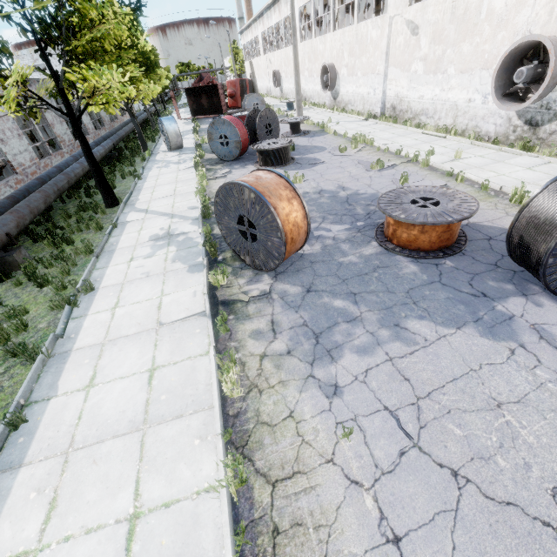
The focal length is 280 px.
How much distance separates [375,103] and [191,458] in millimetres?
22635

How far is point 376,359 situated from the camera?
4.30m

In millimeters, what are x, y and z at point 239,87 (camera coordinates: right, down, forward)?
(-4506, -22229, 32406)

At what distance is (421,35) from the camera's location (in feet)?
46.5

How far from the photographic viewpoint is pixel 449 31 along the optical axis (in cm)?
1268

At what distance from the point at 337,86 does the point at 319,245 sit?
23.0 m

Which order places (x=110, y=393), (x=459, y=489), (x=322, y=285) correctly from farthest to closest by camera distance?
(x=322, y=285) > (x=110, y=393) > (x=459, y=489)

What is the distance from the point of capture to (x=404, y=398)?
12.4ft

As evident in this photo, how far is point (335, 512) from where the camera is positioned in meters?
2.91

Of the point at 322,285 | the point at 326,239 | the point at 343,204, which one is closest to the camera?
the point at 322,285

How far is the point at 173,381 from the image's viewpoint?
14.5 feet

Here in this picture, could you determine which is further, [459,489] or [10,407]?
[10,407]

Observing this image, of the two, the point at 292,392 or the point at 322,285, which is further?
the point at 322,285

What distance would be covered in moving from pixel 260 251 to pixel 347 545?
15.7ft

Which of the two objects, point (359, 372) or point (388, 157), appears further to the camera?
point (388, 157)

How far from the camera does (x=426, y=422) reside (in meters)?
3.50

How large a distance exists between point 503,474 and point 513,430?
576mm

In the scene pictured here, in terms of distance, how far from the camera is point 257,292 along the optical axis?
582 cm

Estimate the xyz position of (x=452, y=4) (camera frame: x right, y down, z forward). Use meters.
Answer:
(7.65, -12.00, 12.21)

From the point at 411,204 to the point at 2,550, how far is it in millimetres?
8313

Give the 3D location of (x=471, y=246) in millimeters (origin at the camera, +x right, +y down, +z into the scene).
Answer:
(4361, -719, 6301)

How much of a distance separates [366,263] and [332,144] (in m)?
11.6

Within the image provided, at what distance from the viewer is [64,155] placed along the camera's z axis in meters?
18.8
